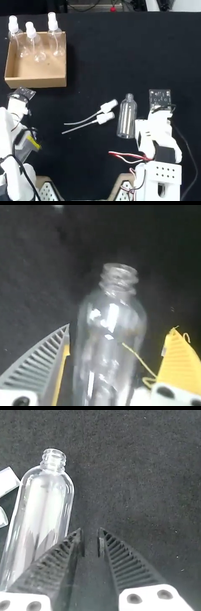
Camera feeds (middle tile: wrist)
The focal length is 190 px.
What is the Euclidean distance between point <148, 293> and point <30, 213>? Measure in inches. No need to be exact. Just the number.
4
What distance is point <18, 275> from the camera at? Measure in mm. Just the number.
135
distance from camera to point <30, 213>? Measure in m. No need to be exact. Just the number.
0.12
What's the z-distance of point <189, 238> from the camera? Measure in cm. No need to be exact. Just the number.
13
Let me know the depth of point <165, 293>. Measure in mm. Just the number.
145
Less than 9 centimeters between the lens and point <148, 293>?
no
